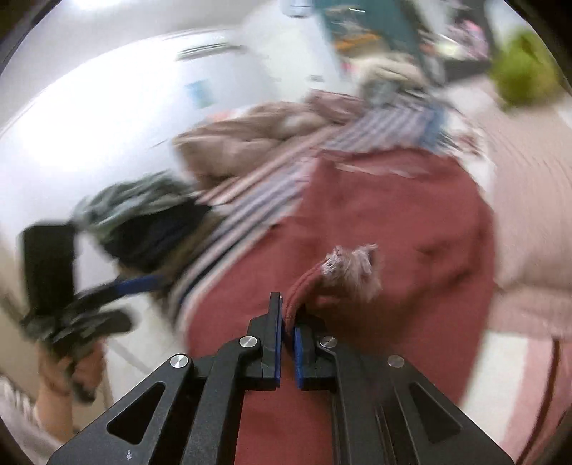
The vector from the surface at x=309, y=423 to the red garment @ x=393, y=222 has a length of 8.7 in.
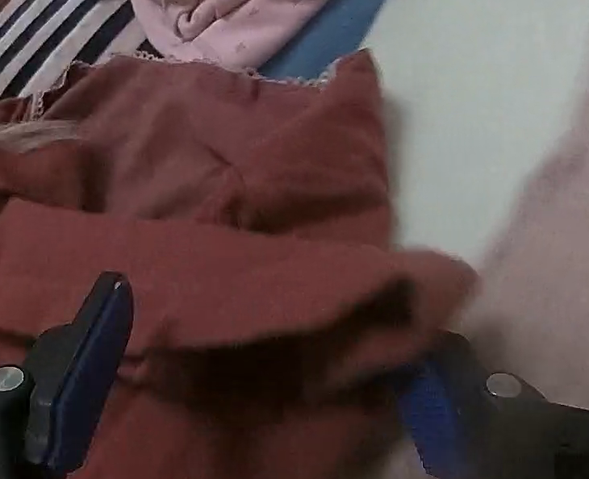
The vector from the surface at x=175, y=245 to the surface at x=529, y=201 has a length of 4.4 in.
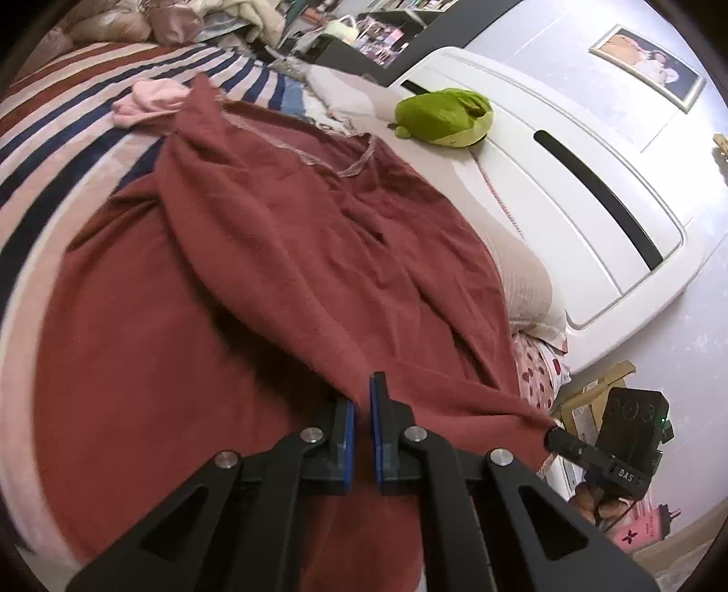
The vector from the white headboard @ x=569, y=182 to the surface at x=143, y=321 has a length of 34.3 in.
